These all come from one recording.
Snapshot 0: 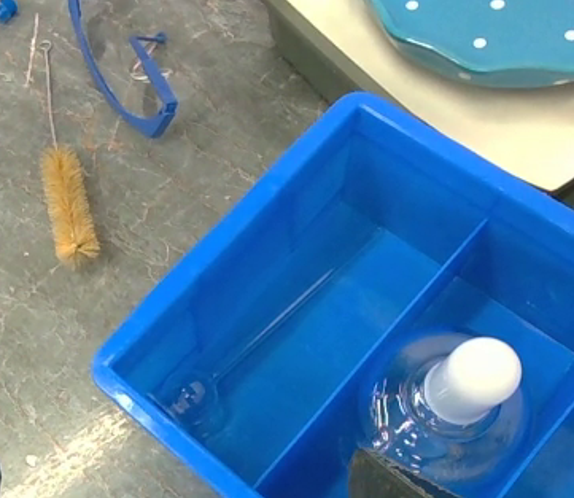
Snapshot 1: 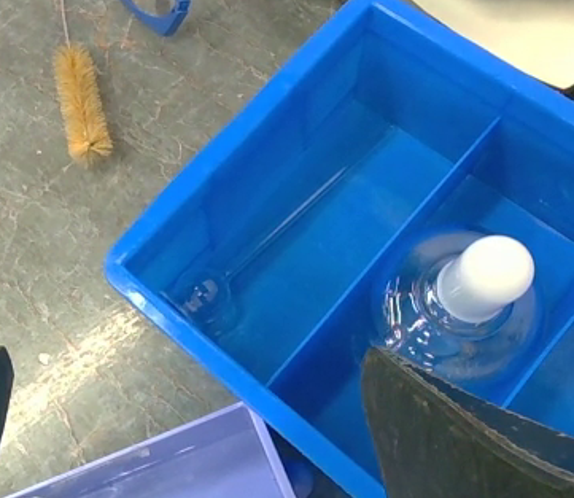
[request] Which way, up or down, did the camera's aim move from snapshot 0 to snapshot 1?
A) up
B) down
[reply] B
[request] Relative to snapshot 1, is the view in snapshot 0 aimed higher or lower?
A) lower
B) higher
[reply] B
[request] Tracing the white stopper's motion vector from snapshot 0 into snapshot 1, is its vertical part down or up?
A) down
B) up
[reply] B
